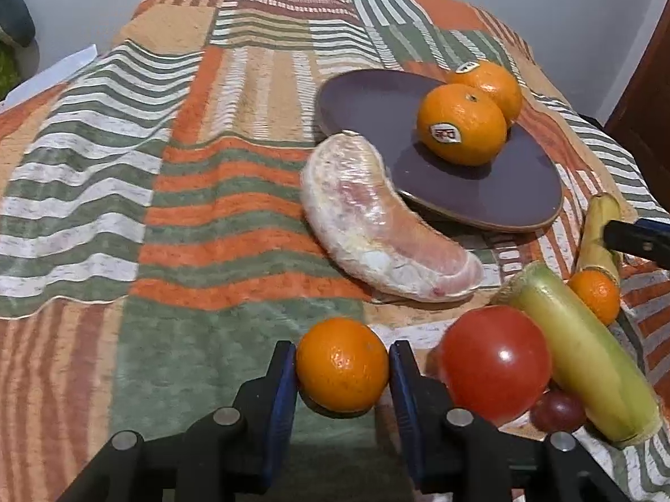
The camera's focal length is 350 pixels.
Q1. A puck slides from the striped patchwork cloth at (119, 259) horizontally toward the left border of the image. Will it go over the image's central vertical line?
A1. No.

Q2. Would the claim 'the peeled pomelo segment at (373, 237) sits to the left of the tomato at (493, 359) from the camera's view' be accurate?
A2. Yes.

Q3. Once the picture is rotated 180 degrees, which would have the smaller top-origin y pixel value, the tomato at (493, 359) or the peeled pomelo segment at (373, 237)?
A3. The tomato.

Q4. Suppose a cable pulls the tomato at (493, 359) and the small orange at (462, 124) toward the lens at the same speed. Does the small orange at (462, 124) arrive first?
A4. No.

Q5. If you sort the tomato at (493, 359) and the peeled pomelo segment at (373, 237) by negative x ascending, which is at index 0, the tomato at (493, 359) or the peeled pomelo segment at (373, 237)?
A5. The tomato.

